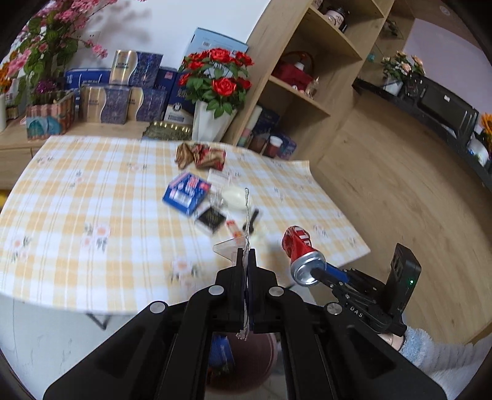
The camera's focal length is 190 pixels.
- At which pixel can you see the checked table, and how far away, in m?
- (92, 200), 0.315 metres
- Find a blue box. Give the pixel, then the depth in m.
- (186, 192), 0.408 metres
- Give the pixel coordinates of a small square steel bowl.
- No small square steel bowl in view, so I can't say.
